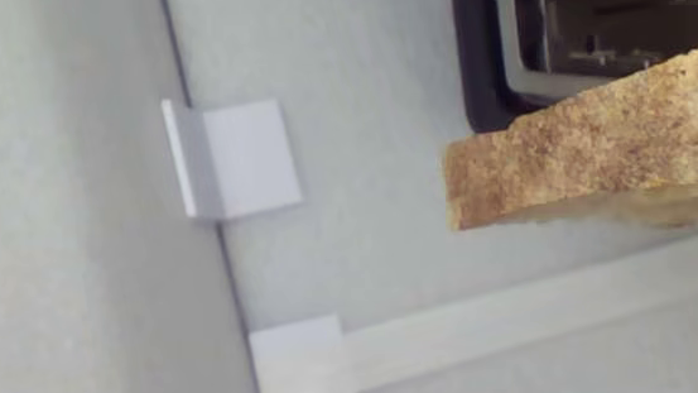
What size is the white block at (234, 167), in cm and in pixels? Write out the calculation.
True size ~ 7.1 cm
Edge pixels: (221, 109), (246, 214)
Size in the image = sqrt((246 - 221)**2 + (214 - 109)**2) = 108 px
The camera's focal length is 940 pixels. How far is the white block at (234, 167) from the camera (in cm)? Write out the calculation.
Distance = focal length * true size / size in the image = 940 * 7.1 / 108 = 61.8 cm
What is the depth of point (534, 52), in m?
0.568
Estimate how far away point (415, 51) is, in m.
0.677
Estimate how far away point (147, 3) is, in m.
0.620
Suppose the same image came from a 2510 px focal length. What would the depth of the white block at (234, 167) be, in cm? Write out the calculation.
Distance = focal length * true size / size in the image = 2510 * 7.1 / 108 = 165.0 cm
